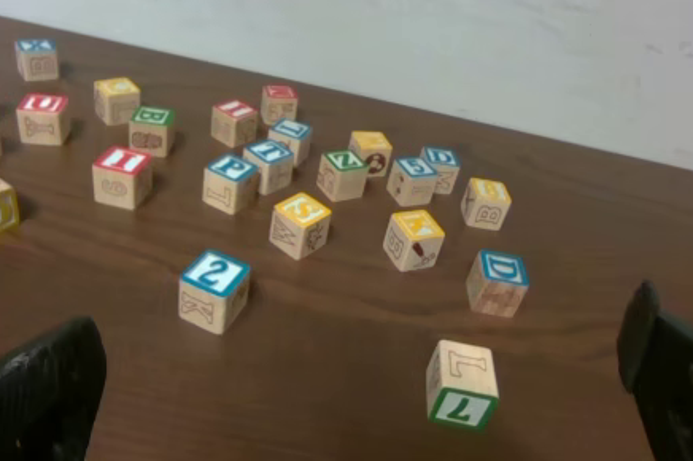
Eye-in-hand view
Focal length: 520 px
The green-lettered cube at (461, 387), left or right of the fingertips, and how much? right 53 millimetres
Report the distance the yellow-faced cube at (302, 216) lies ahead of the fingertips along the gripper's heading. 233 millimetres
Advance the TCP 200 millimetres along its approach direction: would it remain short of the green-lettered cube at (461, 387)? no
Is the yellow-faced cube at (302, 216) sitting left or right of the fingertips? left
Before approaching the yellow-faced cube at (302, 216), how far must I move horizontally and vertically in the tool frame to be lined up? left 37 millimetres, down 101 millimetres
